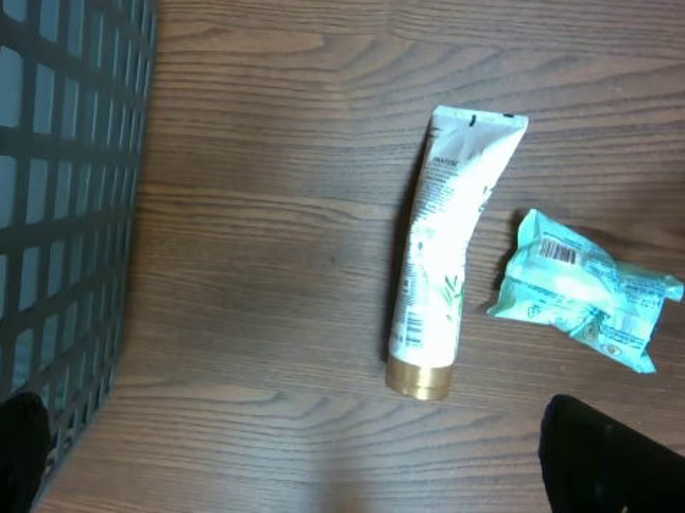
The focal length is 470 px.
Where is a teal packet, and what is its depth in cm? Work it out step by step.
Pixel: (584, 294)
Opposite edges: (572, 337), (605, 253)
Span in the image = sqrt((605 - 572)^2 + (337 - 253)^2) = 90 px
Physical span ≈ 6.5 cm
Distance = focal length * physical span / span in the image = 470 * 6.5 / 90 = 33.9 cm
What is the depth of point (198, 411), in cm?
39.8
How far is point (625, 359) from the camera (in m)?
0.33
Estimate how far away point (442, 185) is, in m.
0.32
